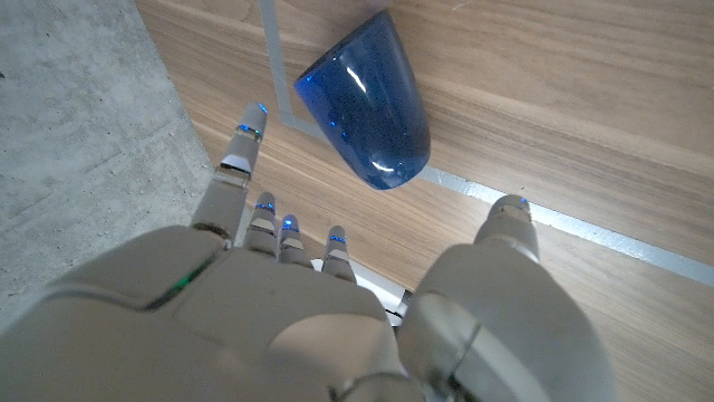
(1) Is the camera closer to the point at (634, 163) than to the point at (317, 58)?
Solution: yes
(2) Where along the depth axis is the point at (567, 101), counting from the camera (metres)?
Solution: 0.175
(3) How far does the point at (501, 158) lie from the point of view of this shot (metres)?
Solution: 0.221
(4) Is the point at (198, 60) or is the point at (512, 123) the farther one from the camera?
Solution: point at (198, 60)
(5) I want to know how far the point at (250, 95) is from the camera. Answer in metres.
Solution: 0.323
